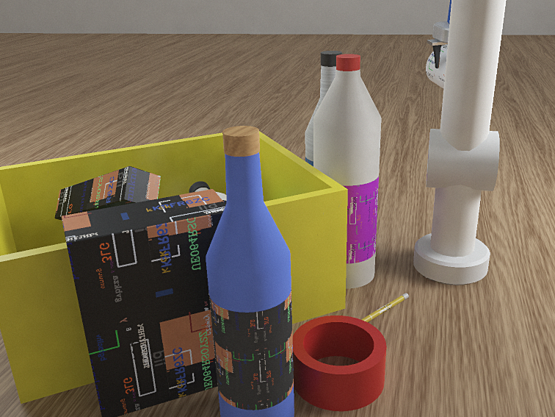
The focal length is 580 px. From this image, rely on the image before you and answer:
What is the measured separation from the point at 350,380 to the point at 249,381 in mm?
111

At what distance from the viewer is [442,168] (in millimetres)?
755

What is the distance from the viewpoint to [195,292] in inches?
22.84

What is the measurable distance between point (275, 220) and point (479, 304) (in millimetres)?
307

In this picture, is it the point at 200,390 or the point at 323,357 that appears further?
the point at 323,357

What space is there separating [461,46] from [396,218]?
0.381 metres

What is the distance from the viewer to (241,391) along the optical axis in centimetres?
54.0

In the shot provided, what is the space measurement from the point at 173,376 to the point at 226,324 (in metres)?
0.135

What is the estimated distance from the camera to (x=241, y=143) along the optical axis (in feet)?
1.520

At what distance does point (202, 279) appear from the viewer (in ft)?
1.894

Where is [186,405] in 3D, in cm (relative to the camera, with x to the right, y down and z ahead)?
(-9.6, 20.8, 61.1)

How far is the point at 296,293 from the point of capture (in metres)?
0.722

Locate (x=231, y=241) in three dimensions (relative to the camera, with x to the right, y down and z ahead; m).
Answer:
(-0.039, 0.028, 0.489)

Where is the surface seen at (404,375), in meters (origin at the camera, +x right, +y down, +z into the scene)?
(0.142, 0.185, 0.643)

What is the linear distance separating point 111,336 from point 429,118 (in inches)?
48.55

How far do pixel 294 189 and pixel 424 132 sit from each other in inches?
29.85

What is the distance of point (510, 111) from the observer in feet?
5.323

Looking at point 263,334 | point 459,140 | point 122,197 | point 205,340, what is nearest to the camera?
point 263,334

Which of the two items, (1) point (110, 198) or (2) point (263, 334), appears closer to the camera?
(2) point (263, 334)

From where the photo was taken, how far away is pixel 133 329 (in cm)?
56.9

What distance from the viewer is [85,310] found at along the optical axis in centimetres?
54.1

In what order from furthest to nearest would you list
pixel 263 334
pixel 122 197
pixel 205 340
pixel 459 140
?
pixel 459 140
pixel 122 197
pixel 205 340
pixel 263 334
